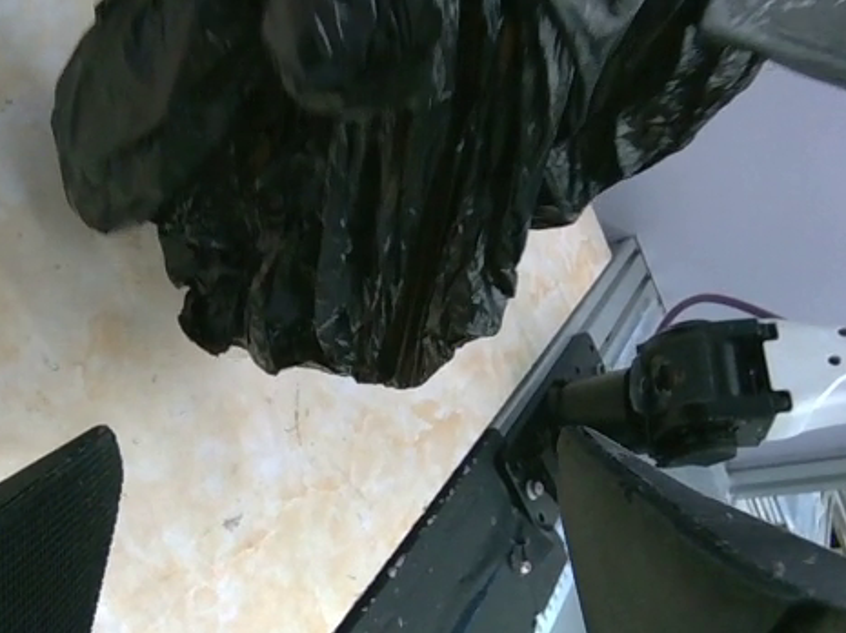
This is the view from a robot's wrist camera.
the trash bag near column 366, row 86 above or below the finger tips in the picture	above
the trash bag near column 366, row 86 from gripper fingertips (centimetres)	7.8
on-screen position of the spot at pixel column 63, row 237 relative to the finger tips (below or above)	above
